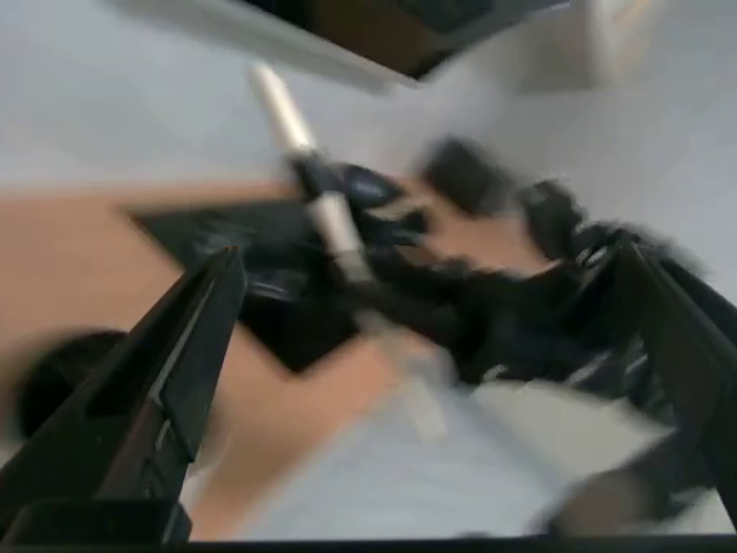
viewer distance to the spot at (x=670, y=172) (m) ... 1.76
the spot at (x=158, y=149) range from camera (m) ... 0.78
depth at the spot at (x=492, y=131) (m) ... 1.99
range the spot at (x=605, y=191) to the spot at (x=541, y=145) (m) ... 0.31
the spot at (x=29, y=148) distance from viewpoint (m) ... 0.69
